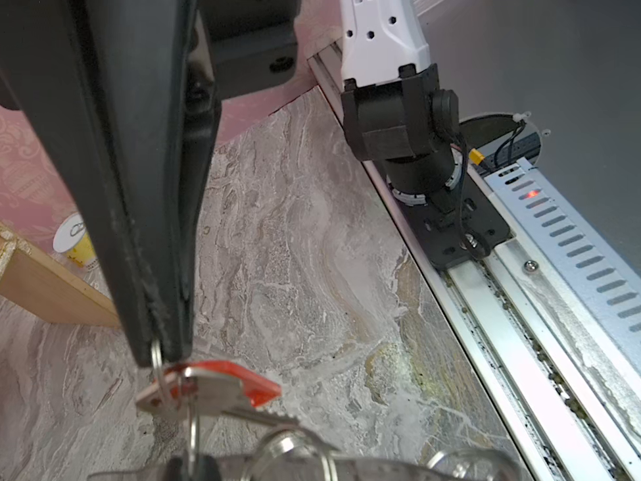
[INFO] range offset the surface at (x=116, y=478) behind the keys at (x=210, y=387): 0.352m
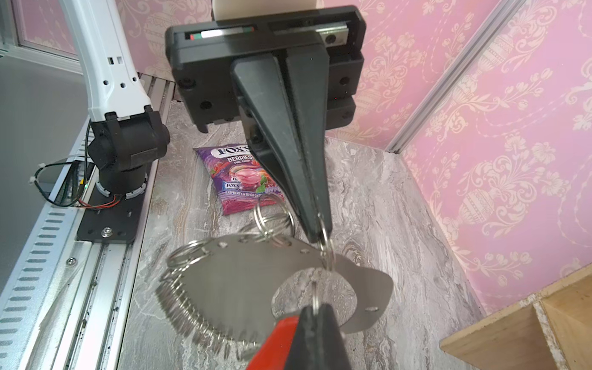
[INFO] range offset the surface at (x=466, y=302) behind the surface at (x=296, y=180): 0.540m
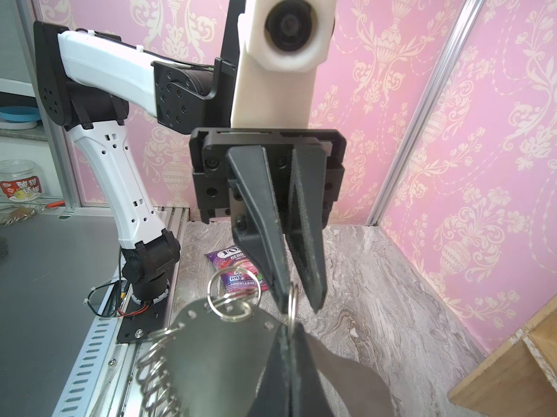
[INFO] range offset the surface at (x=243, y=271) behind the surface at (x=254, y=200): 0.448m
